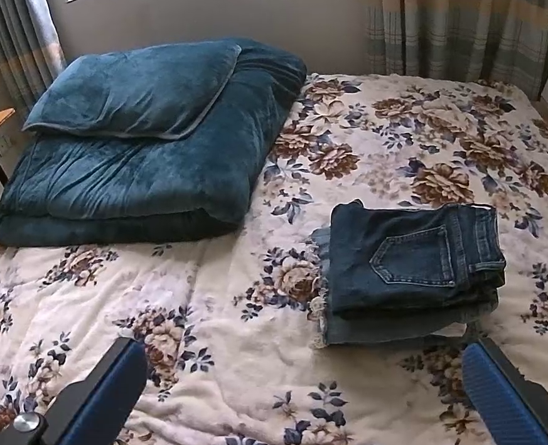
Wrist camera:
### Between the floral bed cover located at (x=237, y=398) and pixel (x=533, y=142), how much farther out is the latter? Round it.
37 cm

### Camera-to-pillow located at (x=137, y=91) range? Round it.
99 cm

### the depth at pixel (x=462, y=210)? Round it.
57 cm

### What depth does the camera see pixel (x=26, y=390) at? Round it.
62 cm

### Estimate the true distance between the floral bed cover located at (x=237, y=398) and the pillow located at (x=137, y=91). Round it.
83 cm

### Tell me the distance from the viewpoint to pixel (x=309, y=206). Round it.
90 cm

